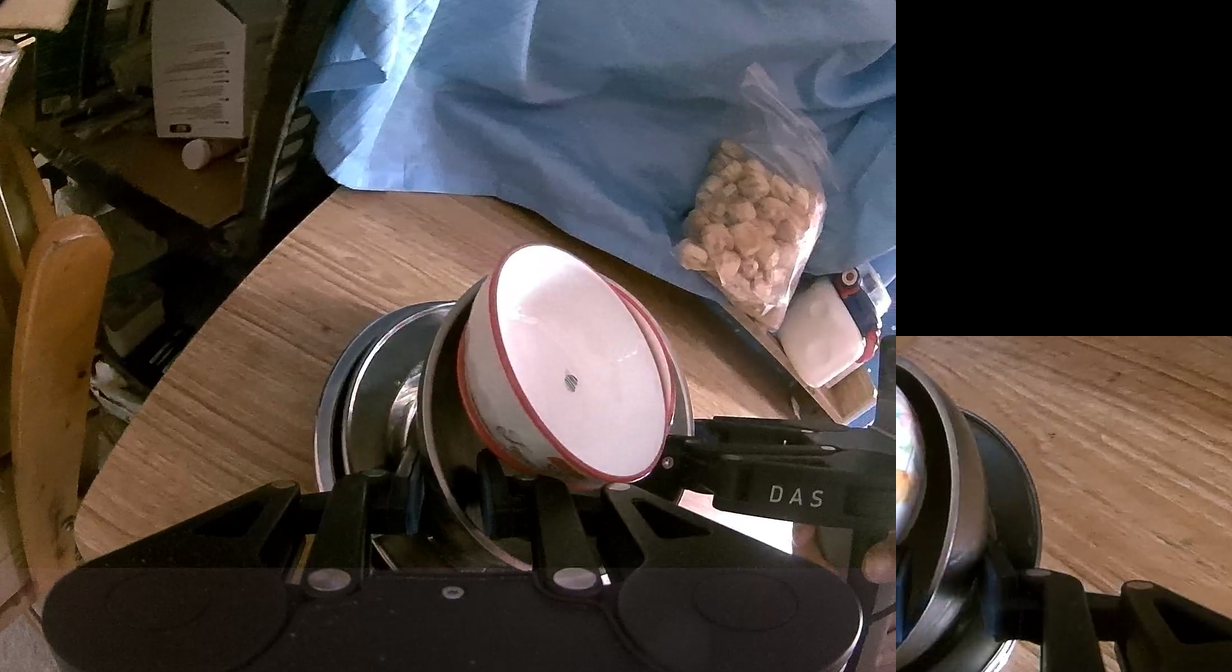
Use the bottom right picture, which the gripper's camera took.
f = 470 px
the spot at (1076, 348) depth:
264 mm
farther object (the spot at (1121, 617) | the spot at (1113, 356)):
The spot at (1113, 356)
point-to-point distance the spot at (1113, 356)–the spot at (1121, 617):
193 mm
